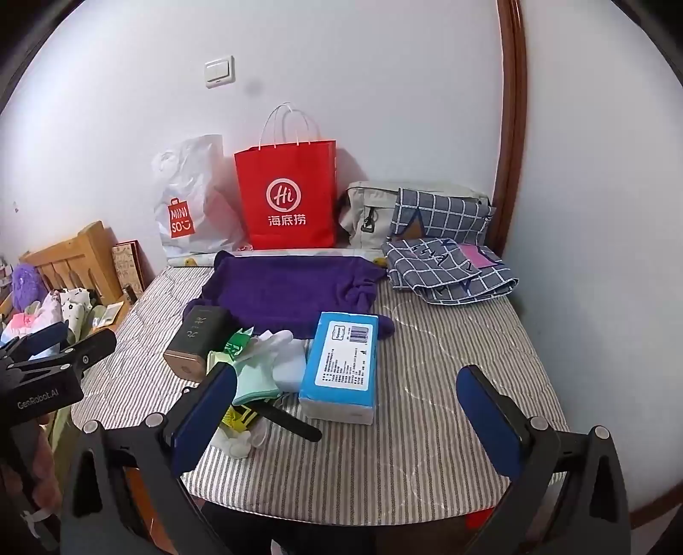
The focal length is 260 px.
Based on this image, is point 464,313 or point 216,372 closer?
point 216,372

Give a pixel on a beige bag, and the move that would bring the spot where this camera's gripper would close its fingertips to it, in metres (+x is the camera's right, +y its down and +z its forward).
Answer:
(372, 214), offset (0.058, -0.219, 0.486)

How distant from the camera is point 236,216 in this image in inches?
25.82

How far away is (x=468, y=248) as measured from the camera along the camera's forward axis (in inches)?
22.24

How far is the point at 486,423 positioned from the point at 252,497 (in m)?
0.301

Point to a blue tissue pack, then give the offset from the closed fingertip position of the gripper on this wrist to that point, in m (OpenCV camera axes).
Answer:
(342,362), offset (-0.007, 0.057, 0.201)

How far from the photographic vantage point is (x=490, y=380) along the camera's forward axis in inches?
14.22

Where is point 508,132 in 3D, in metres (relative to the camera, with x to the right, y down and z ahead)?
(0.447, -0.436, 0.530)

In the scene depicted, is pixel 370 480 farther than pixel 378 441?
No

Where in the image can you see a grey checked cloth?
[448, 273]

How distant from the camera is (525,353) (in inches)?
15.69

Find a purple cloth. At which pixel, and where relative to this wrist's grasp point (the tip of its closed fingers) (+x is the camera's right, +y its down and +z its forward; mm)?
[290,290], offset (-119, -35, 413)

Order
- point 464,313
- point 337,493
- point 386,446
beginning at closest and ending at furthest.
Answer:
point 337,493 < point 386,446 < point 464,313

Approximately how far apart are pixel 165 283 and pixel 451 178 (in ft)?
2.765

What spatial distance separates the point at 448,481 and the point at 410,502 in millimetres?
54

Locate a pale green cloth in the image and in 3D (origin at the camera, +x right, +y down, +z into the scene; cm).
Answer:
(255,381), at (-11.7, 11.5, 30.4)

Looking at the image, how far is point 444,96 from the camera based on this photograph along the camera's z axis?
20.61 inches

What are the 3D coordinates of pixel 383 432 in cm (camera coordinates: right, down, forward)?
(4.8, 18.8, 30.9)

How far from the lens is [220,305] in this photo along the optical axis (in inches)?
19.95

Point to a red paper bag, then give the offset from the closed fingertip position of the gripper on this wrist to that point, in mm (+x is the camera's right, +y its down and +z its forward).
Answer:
(290,196), offset (-135, -258, 458)

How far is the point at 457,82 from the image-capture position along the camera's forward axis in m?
0.493

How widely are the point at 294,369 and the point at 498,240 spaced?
712 millimetres

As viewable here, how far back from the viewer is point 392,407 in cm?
33.7
